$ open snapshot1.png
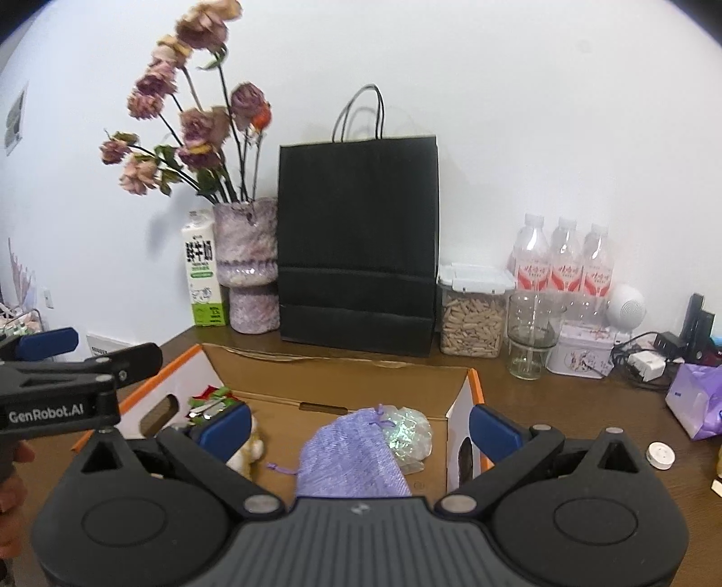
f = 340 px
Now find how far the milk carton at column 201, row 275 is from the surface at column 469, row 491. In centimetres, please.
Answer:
65.8 centimetres
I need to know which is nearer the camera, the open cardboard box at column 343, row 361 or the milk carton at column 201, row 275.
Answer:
the open cardboard box
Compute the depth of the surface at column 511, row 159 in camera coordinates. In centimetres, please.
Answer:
47.6 centimetres
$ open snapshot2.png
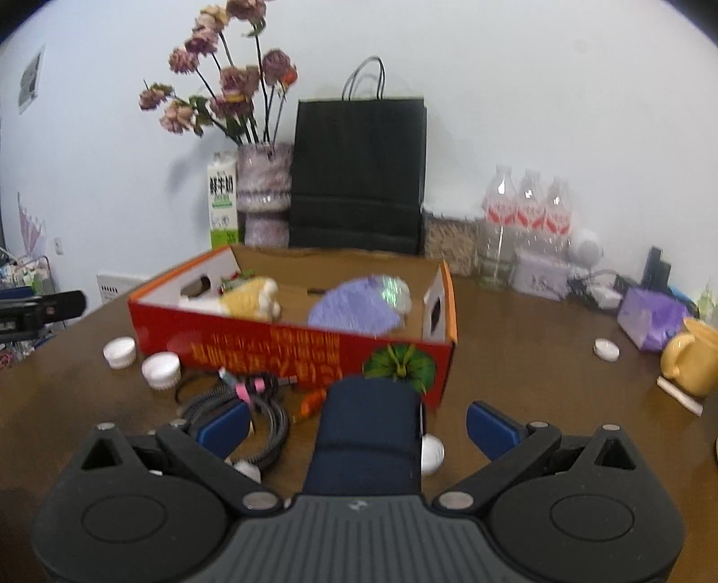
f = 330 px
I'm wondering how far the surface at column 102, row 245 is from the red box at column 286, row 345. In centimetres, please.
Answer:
124.2 centimetres
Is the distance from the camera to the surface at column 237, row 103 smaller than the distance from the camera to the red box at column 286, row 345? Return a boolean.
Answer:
false
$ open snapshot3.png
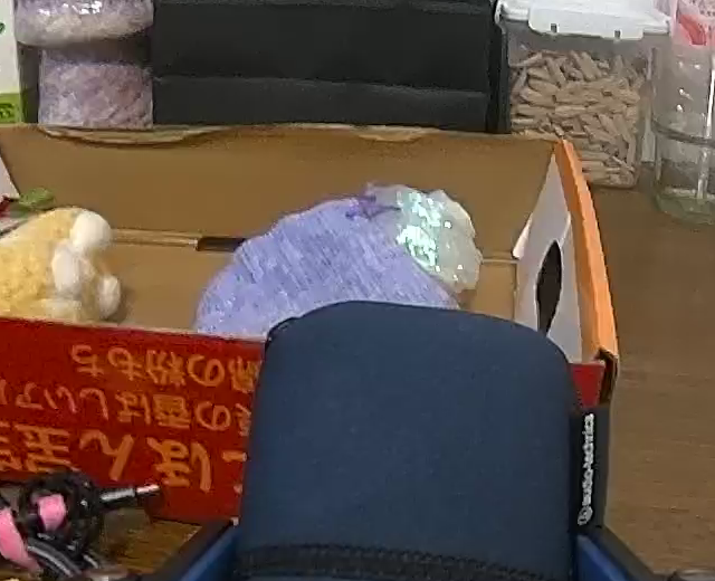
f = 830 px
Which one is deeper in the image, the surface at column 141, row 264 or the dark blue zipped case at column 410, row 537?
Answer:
the surface at column 141, row 264
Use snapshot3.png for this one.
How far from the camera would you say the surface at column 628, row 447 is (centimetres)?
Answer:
29.3 centimetres
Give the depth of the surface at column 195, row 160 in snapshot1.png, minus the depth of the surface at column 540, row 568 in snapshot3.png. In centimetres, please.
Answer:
30.7 centimetres
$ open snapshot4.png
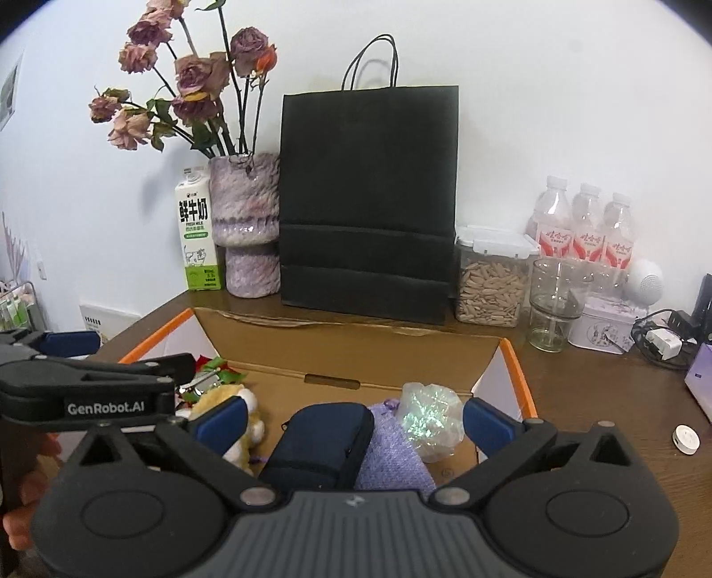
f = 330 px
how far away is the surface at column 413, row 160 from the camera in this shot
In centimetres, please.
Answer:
38.4 centimetres
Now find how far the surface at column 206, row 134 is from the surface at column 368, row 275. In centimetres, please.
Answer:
35.1 centimetres
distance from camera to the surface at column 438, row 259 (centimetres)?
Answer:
42.9 centimetres
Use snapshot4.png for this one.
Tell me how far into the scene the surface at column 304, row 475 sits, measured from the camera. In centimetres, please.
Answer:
18.8 centimetres
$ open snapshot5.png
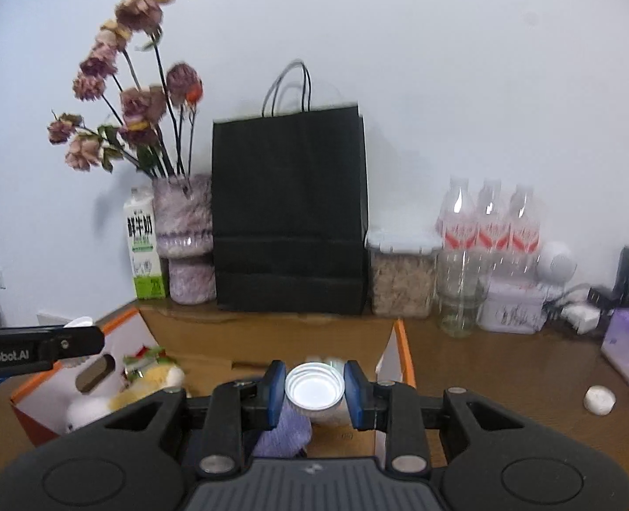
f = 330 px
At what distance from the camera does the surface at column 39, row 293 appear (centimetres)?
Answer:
92.1 centimetres
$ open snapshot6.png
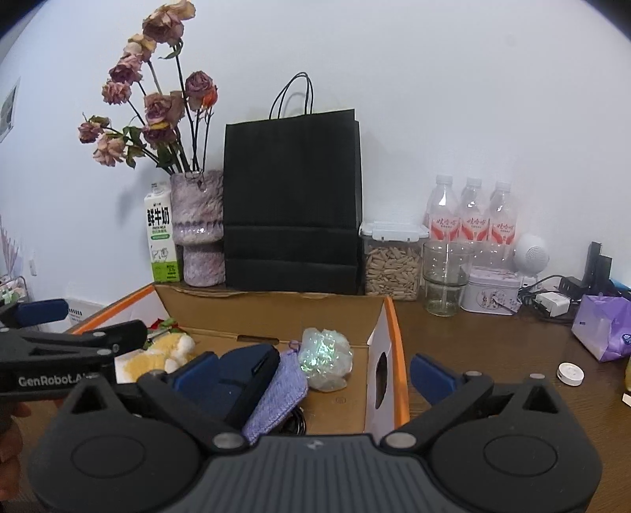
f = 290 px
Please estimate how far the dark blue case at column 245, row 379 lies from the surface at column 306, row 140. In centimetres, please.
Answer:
39.5 centimetres
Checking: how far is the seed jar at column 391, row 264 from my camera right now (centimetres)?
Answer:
49.1 centimetres
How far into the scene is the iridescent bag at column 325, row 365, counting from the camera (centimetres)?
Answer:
26.6 centimetres
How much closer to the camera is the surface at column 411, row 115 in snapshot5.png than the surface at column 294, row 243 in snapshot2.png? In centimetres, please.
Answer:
13.5 centimetres
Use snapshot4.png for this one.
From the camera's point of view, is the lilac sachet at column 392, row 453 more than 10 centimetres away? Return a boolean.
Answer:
true
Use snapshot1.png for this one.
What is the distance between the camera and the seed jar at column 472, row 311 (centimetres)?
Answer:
48.3 centimetres
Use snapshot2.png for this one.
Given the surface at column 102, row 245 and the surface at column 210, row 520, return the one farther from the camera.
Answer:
the surface at column 102, row 245
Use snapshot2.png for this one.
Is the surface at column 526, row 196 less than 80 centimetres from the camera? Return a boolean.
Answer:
true
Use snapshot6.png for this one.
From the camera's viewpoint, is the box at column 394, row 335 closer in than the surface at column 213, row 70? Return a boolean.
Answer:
true
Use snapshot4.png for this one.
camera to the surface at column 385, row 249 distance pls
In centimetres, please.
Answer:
44.8 centimetres
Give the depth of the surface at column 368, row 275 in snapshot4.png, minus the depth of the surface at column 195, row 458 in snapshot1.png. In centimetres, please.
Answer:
40.0 centimetres
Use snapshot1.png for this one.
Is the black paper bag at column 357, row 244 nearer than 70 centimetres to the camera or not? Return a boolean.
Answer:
true
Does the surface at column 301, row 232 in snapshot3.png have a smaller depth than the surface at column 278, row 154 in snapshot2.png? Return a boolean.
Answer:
true
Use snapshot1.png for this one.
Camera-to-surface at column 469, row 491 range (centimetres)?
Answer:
6.0 centimetres
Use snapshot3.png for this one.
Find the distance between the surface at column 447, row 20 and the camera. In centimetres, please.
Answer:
55.0 centimetres
